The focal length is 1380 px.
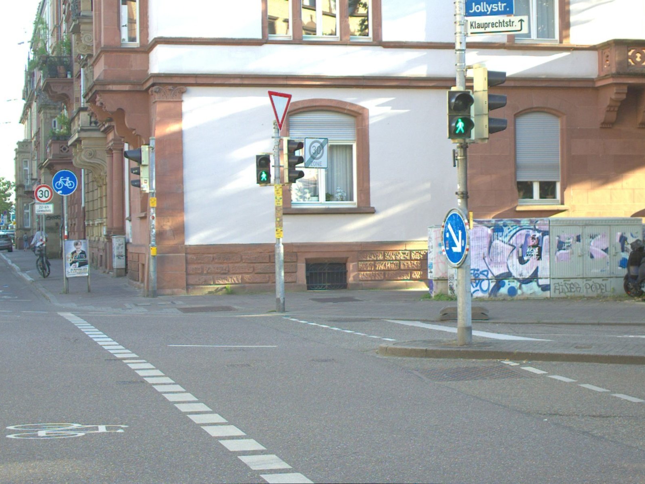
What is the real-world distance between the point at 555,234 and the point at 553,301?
5.16 ft

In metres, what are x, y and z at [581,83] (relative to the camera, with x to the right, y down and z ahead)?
(6.09, -3.70, 32.50)

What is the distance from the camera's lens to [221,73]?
30.9 m

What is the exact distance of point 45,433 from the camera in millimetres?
10002

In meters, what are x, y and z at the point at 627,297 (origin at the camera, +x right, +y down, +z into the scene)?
(6.05, 1.09, 27.46)

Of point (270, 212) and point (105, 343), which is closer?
point (105, 343)

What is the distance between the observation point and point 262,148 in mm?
31105

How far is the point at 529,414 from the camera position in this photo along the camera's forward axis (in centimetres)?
1124

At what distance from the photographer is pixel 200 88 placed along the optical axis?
101 ft

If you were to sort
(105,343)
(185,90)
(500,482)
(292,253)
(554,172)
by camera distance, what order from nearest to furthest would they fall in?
(500,482)
(105,343)
(292,253)
(185,90)
(554,172)

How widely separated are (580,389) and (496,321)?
1102cm

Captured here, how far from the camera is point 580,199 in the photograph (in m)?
32.7

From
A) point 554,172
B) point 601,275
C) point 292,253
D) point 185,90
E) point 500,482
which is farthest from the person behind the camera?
point 554,172

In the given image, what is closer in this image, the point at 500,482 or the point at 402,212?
the point at 500,482

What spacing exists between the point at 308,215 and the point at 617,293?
7.29 metres

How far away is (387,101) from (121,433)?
73.7 feet

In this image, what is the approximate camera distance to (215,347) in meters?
17.5

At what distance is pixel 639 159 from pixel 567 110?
7.14 feet

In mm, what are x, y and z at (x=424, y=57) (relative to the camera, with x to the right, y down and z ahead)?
(2358, -4229, 31958)

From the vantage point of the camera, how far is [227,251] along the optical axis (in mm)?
30851

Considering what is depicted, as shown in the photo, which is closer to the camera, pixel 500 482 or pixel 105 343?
pixel 500 482

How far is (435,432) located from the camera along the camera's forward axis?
10217 mm

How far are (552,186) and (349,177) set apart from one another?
21.6ft
